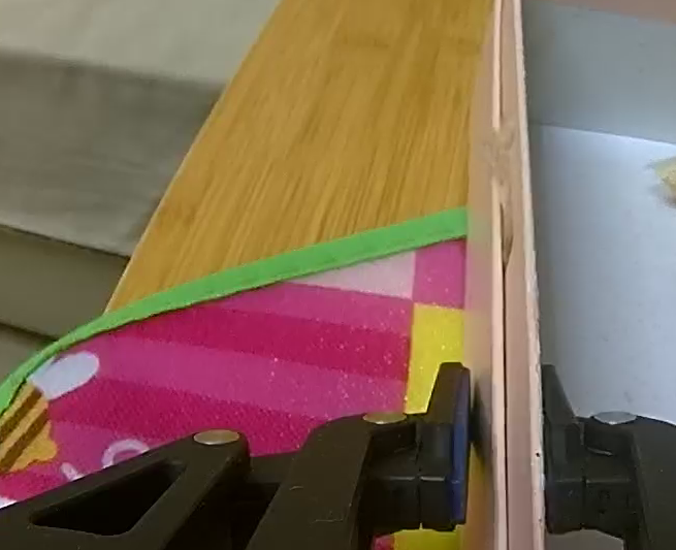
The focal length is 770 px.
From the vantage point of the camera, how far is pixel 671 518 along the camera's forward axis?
72mm

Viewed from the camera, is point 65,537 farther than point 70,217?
No

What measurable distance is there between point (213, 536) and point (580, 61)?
0.19m

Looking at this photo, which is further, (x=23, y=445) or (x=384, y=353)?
(x=384, y=353)

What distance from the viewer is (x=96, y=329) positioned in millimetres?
204

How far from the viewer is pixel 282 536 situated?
7.5cm

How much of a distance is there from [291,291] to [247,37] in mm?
279

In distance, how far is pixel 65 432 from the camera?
0.580ft

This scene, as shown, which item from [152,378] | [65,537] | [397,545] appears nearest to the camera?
[65,537]

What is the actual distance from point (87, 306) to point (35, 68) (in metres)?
0.23

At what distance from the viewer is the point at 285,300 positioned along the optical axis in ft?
0.69

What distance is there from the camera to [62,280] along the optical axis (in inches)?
24.00

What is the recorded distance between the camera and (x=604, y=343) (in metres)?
0.20

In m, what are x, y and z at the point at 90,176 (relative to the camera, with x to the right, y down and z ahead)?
(-0.174, -0.064, 0.516)

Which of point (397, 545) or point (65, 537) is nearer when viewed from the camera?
point (65, 537)

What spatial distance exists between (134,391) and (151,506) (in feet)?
0.34

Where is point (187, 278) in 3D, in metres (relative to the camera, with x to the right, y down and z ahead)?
(-0.044, 0.001, 0.224)

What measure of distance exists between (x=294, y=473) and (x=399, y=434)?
1.9cm

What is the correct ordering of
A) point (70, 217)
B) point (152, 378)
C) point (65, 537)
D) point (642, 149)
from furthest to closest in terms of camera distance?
point (70, 217)
point (642, 149)
point (152, 378)
point (65, 537)

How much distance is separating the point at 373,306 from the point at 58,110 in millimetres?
355

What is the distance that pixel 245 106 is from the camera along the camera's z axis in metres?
0.28

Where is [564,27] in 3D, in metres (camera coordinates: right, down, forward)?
(0.065, -0.073, 0.213)

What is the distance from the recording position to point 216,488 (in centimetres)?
8.7
